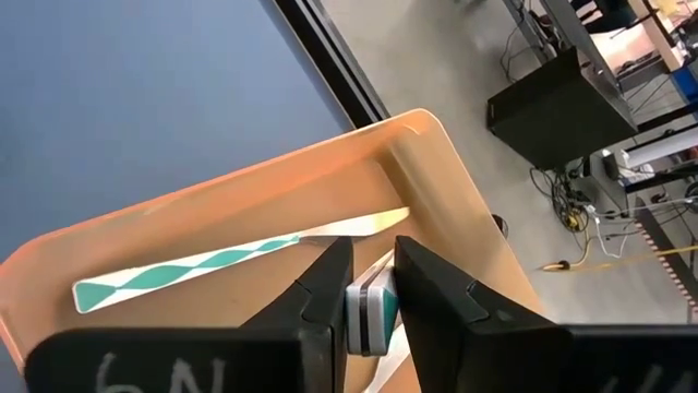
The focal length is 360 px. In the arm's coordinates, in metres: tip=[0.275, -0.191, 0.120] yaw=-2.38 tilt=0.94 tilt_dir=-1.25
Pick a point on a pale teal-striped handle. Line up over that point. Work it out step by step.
Pale teal-striped handle: pixel (365, 317)
Going straight down, the gripper lands at: (251, 308)
Offset right in the image ≈ -0.018 m (measured parallel to the ground, though from here the point appears right of the landing spot)
Offset up in the image ≈ -0.022 m
Image right, in the arm's axes = (cos(yaw), sin(yaw)) = (cos(-2.38), sin(-2.38)) = (-0.724, -0.690)
Image up, in the arm's axes = (-sin(yaw), cos(yaw)) = (0.690, -0.724)
Move = offset right * image right + offset up * image up = -0.018 * (-0.724, -0.690) + (-0.022) * (0.690, -0.724) = (-0.002, 0.028) m
Goal = tip + move = (0.275, -0.191) + (-0.002, 0.028) = (0.273, -0.163) m
Length of the move = sqrt((-0.002)^2 + 0.028^2) = 0.028 m
Already lined up (within 0.02 m)? 0.028 >= 0.02, so no
